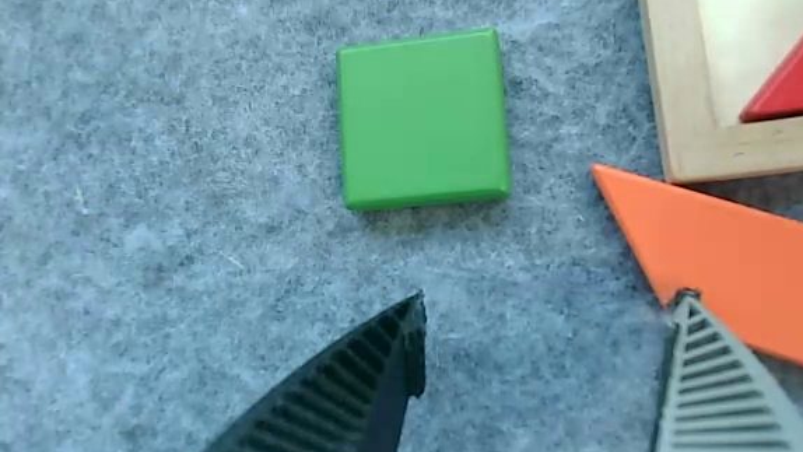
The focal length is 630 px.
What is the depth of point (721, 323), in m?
0.113
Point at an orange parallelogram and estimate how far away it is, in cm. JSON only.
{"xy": [763, 274], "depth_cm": 11.7}
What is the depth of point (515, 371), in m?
0.131
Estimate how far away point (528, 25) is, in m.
0.137
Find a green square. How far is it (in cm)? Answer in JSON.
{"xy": [421, 118], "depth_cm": 12.9}
